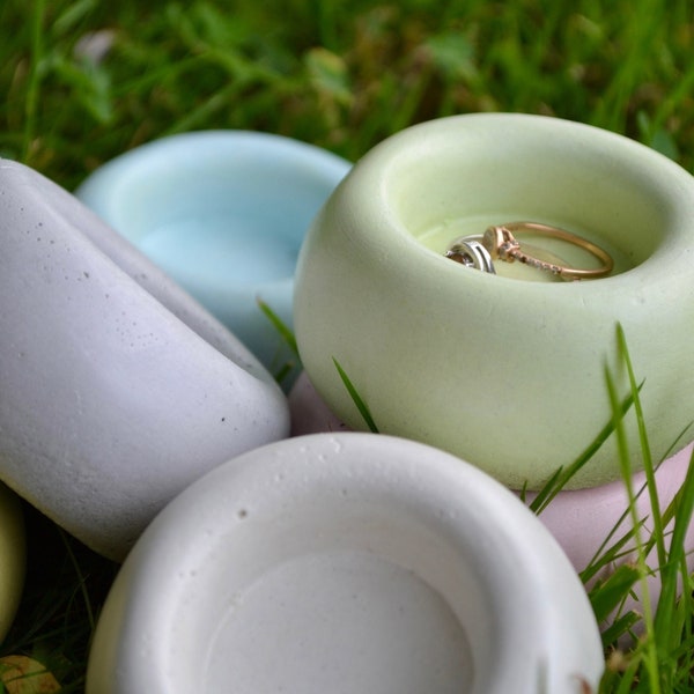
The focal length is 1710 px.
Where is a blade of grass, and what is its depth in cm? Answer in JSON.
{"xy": [644, 448], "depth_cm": 23.9}
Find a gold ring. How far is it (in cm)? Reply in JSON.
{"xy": [514, 251], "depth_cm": 27.0}
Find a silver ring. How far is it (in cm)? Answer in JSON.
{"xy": [471, 253], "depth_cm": 26.4}
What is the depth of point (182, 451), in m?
0.250
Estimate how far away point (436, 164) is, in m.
0.274
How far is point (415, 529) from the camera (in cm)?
23.4
